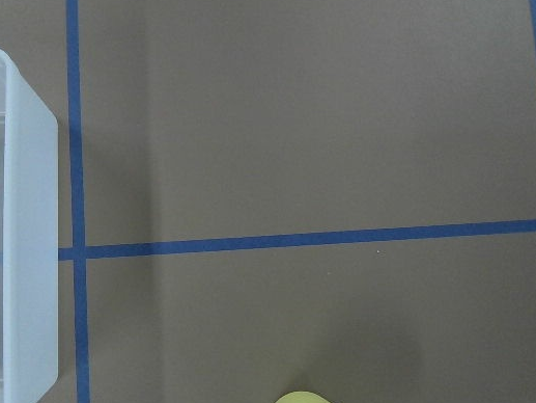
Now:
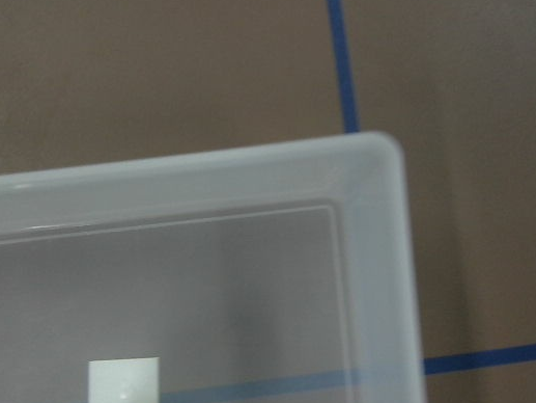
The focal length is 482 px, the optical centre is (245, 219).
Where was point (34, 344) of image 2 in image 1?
out of view
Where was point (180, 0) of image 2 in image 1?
out of view
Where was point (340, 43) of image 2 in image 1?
out of view
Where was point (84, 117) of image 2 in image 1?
out of view
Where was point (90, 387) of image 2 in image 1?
out of view
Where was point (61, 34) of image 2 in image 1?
out of view
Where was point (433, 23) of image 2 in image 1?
out of view
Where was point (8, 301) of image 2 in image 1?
out of view
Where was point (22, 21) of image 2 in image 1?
out of view
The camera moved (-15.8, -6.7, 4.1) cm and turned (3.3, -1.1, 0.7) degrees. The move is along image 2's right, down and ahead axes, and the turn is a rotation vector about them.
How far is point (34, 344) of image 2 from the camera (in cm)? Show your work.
In image 1: out of view, so can't triangulate
Depth ≈ 34.9 cm
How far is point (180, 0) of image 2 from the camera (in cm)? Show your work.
In image 1: out of view, so can't triangulate
Depth ≈ 38.8 cm
